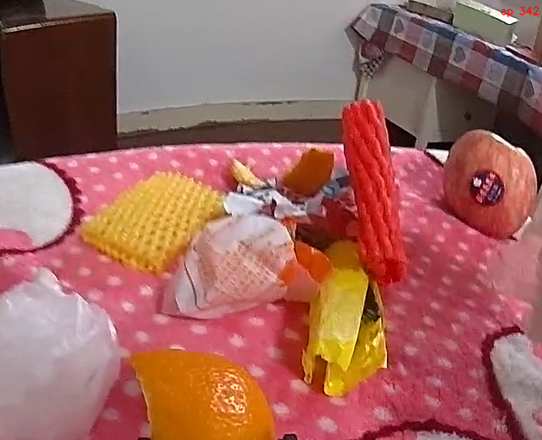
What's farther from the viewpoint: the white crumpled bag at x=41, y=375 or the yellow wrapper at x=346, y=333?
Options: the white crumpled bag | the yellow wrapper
the yellow wrapper
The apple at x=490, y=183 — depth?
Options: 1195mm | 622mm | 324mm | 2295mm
324mm
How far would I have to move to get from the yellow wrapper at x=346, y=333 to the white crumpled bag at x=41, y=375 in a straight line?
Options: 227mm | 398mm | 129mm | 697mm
129mm
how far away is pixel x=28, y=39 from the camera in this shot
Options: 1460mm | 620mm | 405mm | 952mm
620mm
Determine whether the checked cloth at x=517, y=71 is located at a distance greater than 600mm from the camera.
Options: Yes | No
Yes
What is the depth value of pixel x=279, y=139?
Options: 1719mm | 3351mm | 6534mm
1719mm
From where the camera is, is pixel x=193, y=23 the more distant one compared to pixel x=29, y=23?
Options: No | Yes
Yes
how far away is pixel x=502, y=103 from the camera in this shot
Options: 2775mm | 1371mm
1371mm
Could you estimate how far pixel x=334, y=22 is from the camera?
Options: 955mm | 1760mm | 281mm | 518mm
1760mm
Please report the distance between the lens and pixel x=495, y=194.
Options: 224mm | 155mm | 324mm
324mm
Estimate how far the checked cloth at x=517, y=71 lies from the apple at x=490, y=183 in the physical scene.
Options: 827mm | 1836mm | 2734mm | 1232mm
1232mm
